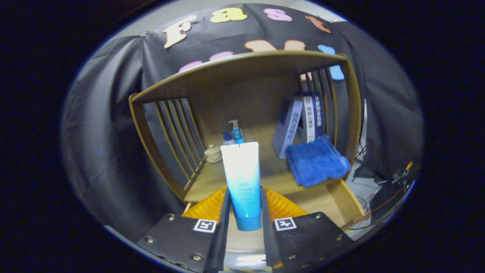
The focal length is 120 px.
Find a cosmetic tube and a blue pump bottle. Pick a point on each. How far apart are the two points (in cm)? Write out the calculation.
Cosmetic tube: pixel (242, 182), depth ≈ 12.0 cm
Blue pump bottle: pixel (235, 132), depth ≈ 53.7 cm
Difference across the image ≈ 9.8 cm
Depth difference = 53.7 - 12.0 = 41.7 cm
Straight-line distance = √(difference across the image² + depth difference²) = √(9.8² + 41.7²) = 42.8 cm
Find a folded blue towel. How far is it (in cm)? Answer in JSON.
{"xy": [316, 160], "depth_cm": 32.4}
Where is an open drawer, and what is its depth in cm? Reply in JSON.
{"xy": [337, 200], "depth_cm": 29.6}
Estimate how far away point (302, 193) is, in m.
0.41
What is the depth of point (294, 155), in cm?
37.7
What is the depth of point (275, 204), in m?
0.10
